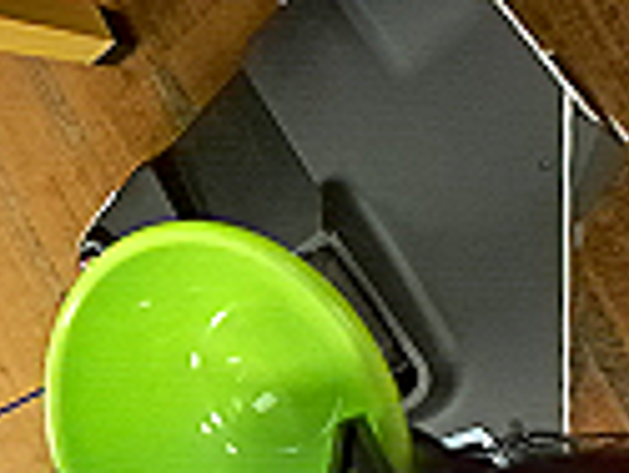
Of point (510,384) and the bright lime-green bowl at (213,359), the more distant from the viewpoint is point (510,384).
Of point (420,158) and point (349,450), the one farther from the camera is point (420,158).
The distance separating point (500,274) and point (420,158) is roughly 123mm.
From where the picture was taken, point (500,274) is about 393mm away.
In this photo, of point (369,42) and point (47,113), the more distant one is point (47,113).
